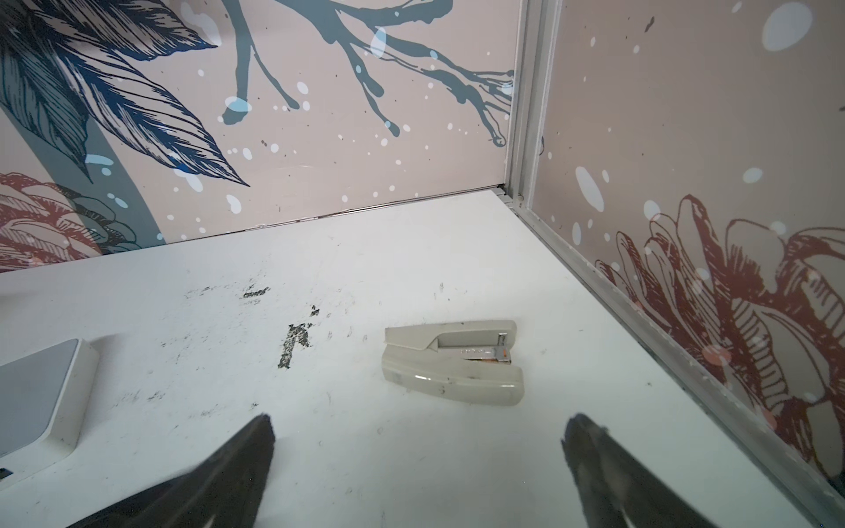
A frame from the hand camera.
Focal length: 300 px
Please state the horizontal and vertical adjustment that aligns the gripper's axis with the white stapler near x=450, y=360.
2.3 cm to the right; 6.6 cm down.
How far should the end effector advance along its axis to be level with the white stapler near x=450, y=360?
9.6 cm.
